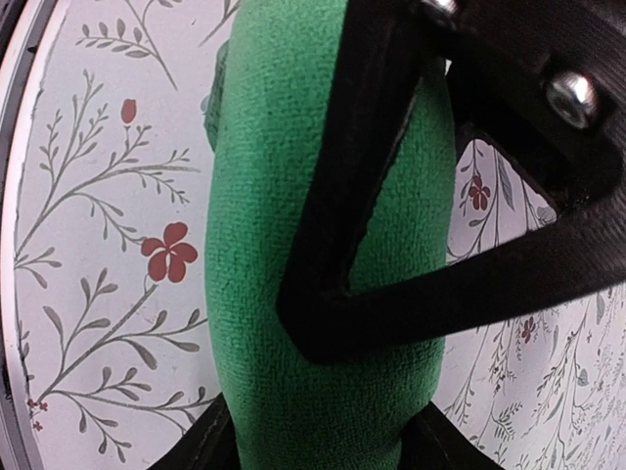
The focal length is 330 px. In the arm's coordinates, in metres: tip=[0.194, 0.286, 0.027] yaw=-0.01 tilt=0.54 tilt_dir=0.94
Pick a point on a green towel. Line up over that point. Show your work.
Green towel: pixel (303, 416)
Where the gripper would land: (318, 403)
Error right in the image ≈ -0.012 m
Error up in the image ≈ 0.013 m (measured in the arm's xy plane; from this camera angle, the point appears below the landing spot)
Image right, in the arm's axes = (cos(yaw), sin(yaw)) = (cos(-0.01), sin(-0.01)) = (1.000, -0.010)
Image up, in the arm's axes = (-sin(yaw), cos(yaw)) = (0.010, 1.000)
Move = error right × image right + error up × image up = -0.012 × (1.000, -0.010) + 0.013 × (0.010, 1.000) = (-0.012, 0.013) m
New position = tip + move = (0.194, 0.286) + (-0.012, 0.013) = (0.182, 0.299) m
Length of the move = √((-0.012)² + 0.013²) = 0.018 m
Lined up before the move (within 0.02 m)? 0.018 < 0.02, so yes
